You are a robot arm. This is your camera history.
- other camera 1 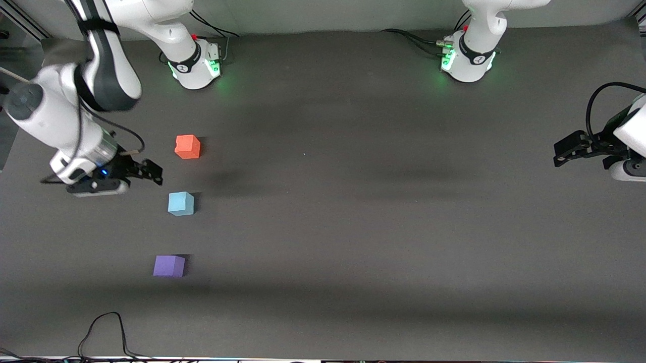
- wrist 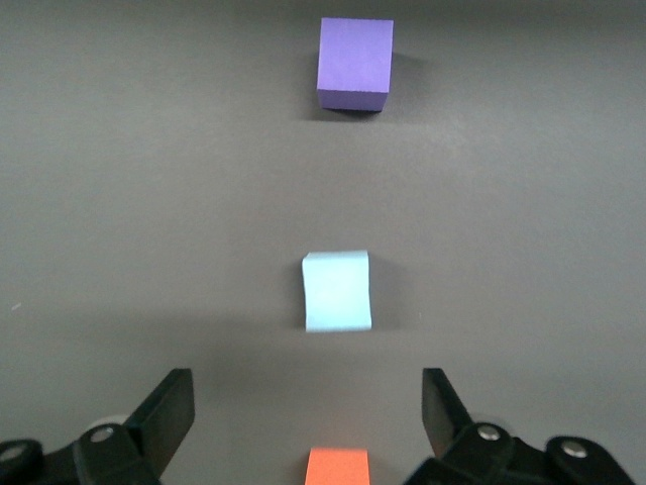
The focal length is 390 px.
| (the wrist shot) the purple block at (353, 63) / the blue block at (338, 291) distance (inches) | 7.7 |
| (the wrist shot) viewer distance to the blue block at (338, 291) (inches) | 13.7 |
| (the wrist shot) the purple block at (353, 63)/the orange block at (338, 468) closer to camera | purple block |
